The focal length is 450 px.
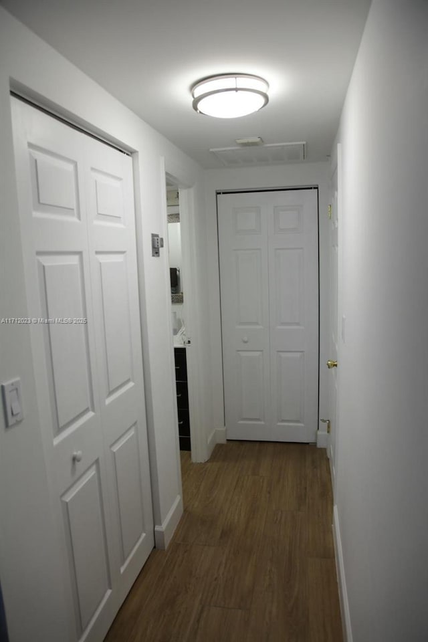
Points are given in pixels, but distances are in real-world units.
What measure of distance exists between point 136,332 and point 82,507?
817mm

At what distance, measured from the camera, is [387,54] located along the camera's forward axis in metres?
0.98

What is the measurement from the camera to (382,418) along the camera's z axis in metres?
1.09

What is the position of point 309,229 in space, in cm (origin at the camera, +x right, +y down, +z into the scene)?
(74, -71, 345)

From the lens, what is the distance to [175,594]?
212 cm

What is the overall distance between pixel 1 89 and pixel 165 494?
2068 mm

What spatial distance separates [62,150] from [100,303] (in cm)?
60

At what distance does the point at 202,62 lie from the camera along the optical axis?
158cm

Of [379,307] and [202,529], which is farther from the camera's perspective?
[202,529]

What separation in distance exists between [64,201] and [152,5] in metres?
0.68

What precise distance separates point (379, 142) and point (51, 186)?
1041 millimetres

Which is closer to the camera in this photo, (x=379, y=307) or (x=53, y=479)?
(x=379, y=307)

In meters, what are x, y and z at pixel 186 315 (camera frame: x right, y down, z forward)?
(-0.20, -0.04, 3.29)

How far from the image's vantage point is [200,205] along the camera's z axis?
133 inches

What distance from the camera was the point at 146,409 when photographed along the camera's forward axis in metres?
2.31

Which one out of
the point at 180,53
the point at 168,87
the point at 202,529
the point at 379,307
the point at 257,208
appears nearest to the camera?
the point at 379,307

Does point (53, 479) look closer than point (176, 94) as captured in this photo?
Yes

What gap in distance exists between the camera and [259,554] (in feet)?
7.82

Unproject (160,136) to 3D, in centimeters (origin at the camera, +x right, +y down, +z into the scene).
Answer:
(-29, -100, 244)

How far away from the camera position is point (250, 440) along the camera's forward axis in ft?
12.4

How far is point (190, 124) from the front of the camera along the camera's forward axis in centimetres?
227

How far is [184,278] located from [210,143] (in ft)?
3.17

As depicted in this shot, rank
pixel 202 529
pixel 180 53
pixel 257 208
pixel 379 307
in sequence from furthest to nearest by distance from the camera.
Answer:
pixel 257 208
pixel 202 529
pixel 180 53
pixel 379 307
